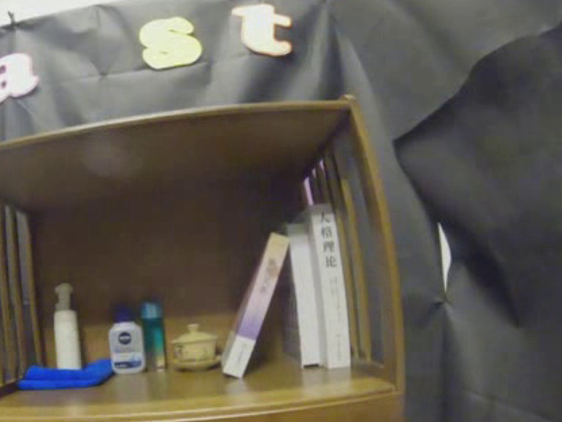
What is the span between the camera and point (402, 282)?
1172 mm

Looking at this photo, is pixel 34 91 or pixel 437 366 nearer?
pixel 437 366

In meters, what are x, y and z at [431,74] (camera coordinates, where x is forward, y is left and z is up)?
(1.115, -0.453, 0.454)

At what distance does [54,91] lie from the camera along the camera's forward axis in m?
1.257

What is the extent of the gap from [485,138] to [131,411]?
1018mm

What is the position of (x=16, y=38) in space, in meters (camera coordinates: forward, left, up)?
(1.322, 0.900, 0.834)

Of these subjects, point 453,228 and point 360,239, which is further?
point 453,228

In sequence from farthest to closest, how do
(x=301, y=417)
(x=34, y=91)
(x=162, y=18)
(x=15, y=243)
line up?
1. (x=162, y=18)
2. (x=34, y=91)
3. (x=15, y=243)
4. (x=301, y=417)

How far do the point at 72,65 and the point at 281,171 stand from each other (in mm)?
997

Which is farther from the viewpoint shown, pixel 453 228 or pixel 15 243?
pixel 453 228

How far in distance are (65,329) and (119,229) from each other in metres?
0.241

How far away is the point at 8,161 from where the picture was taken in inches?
19.54

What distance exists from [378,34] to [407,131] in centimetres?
38.8

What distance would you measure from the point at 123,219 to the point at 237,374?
1.340ft

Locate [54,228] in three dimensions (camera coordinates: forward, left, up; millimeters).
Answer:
(760, 433, -27)

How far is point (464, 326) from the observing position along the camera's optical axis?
3.440ft

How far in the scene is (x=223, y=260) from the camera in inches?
31.59

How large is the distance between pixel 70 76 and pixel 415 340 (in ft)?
4.629

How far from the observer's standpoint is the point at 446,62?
106.0 centimetres

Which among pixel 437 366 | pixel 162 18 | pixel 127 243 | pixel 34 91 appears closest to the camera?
pixel 127 243

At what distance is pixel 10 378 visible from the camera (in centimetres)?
52.4

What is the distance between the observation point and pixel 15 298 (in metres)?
0.613

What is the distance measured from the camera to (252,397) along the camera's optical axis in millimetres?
462
